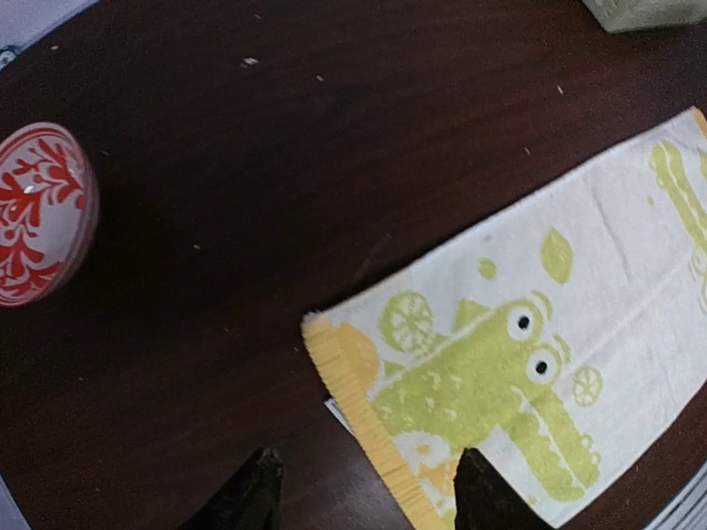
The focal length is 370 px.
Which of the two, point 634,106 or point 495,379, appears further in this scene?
point 634,106

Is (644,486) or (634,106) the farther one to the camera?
(634,106)

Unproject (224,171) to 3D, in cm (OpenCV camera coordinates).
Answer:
(-9.0, -6.8, 22.6)

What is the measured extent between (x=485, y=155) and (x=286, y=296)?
0.167 m

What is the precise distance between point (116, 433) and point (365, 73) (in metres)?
0.310

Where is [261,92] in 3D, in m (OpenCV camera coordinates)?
(-0.071, -0.129, 0.233)

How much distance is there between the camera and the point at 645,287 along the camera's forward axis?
0.247 m

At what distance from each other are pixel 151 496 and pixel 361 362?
0.180 metres

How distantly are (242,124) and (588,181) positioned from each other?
10.34 inches

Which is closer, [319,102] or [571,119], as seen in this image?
[319,102]

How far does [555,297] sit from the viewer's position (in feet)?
0.777

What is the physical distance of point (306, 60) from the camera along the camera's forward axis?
239mm

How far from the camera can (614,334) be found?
24.0cm

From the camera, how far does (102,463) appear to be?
0.649ft

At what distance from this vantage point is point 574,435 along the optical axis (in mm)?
230

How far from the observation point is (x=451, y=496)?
0.217 meters

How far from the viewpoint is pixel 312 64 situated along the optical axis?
0.239 meters

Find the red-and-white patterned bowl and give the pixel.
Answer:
[39, 215]
